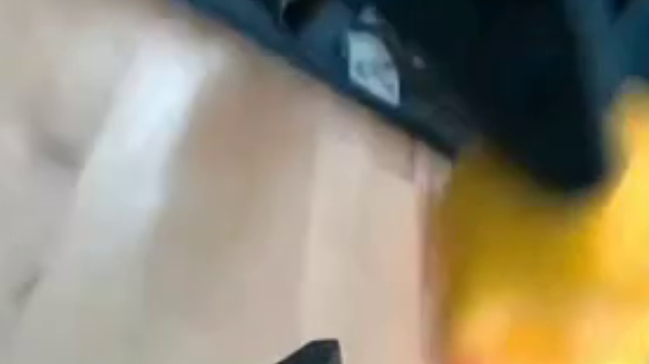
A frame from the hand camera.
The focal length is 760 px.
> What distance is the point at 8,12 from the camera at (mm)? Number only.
492
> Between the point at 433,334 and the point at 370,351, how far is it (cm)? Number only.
6.6
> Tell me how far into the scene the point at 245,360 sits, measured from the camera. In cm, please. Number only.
42.2
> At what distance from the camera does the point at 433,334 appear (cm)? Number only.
52.4
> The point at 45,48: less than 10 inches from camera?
Nope.
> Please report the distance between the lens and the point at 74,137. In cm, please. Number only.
45.7
